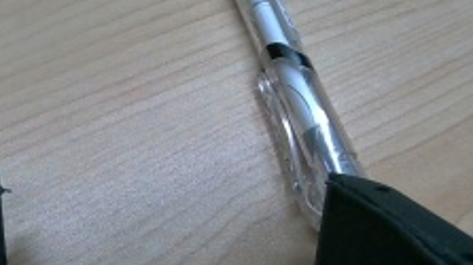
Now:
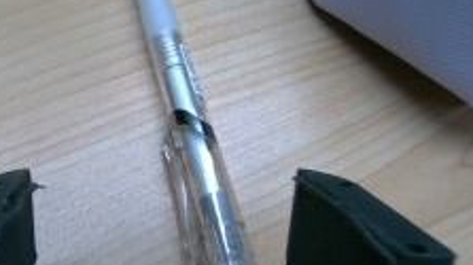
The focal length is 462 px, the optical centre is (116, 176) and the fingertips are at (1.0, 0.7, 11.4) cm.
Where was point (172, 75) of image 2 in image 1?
[261, 11]
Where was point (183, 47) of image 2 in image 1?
out of view
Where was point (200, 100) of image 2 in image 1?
[295, 34]
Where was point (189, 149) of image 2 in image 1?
[286, 85]
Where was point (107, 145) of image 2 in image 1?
[194, 85]
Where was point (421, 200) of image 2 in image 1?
out of view
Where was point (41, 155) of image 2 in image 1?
[129, 96]
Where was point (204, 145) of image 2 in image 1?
[304, 79]
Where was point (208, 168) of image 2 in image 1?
[312, 102]
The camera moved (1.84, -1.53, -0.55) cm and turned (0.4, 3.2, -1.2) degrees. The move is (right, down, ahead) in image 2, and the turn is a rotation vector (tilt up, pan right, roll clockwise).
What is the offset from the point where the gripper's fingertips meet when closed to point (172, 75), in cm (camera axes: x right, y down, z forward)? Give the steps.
Same point in image 1: (261, 11)
Lens distortion: small
Corrected for the turn = (261, 11) rotated by (-0.4, -3.2, 1.2) degrees = (236, 20)
Shift in x = 236 - 172 = 64 px
Pixels from centre = 236 - 116 = 120 px
Depth = (focal length * move right - pixels from centre * move ahead) / shift = (462 * 1.84 - 120 * (-0.55)) / 64 = (850.08 - (-66)) / 64 = 916.08 / 64 = 14.3 cm
Right of the camera = (x - centre x) * depth / focal length = (172 - 116) * 14.3 / 462 = 1.7 cm
Down from the camera = (y - centre y) * depth / focal length = (75 - 176) * 14.3 / 462 = -3.1 cm
From the fingertips = (right, down, depth) - fingertips = (1.7, -3.1, 14.3) - (1.0, 0.7, 11.4) = (0.7, -3.8, 2.9) cm
If I closed now, would that point be between the fingertips? no
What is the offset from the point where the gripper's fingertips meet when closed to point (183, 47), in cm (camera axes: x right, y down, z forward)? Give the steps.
Same point in image 1: out of view, so can't triangulate
Depth by eye ~ 14.7 cm
Right of the camera = (x - centre x) * depth / focal length = (183 - 116) * 14.7 / 462 = 2.1 cm
Down from the camera = (y - centre y) * depth / focal length = (47 - 176) * 14.7 / 462 = -4.1 cm
From the fingertips = (right, down, depth) - fingertips = (2.1, -4.1, 14.7) - (1.0, 0.7, 11.4) = (1.1, -4.8, 3.3) cm
If I closed now, would that point be between the fingertips? no
